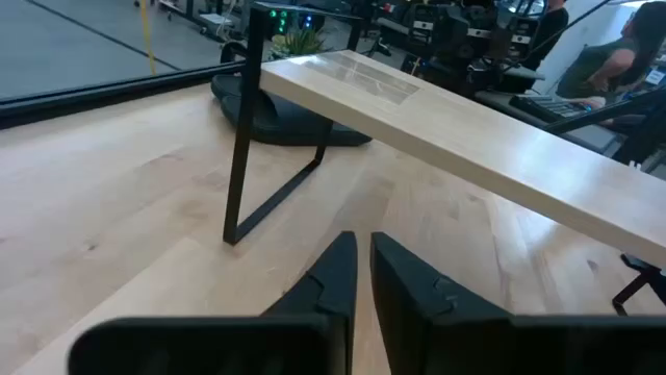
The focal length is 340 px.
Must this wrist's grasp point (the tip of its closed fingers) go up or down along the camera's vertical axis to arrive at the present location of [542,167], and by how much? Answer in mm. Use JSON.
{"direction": "up", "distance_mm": 35}

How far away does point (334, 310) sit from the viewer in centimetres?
5.9

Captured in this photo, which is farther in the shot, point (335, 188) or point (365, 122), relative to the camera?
point (335, 188)

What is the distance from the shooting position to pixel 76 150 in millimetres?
321

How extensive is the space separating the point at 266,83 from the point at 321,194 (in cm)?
19.7

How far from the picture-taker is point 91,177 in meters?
0.30

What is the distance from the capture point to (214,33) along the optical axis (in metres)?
4.01

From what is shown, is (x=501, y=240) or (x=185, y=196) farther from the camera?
(x=501, y=240)

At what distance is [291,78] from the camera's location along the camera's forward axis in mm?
218

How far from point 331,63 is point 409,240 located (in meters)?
0.20

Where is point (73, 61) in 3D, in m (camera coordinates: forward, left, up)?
(2.395, 1.887, 0.921)

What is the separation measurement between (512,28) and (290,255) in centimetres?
47.4

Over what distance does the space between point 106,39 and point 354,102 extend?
11.915 feet

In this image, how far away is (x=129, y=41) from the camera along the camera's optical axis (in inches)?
117.91

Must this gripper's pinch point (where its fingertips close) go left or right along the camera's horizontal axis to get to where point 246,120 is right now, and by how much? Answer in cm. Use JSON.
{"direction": "left", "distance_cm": 7.2}

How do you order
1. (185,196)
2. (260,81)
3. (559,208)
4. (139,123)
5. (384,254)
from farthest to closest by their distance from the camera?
1. (139,123)
2. (185,196)
3. (260,81)
4. (559,208)
5. (384,254)

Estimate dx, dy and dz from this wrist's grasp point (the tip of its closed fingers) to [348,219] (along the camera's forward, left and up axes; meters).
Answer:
(0.265, -0.004, -0.013)

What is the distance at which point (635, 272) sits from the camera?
0.48 meters

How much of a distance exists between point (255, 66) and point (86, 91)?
290 mm

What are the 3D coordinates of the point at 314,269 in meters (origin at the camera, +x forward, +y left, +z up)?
(0.078, 0.005, -0.018)

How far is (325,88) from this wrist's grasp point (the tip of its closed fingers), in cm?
14.4

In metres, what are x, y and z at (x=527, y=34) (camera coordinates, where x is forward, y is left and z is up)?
(0.504, -0.290, 0.235)

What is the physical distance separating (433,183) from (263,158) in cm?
26.0

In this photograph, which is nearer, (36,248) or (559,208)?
(559,208)

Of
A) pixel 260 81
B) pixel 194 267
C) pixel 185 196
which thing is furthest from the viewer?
pixel 185 196

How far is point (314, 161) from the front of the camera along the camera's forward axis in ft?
1.49

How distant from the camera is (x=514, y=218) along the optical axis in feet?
1.64
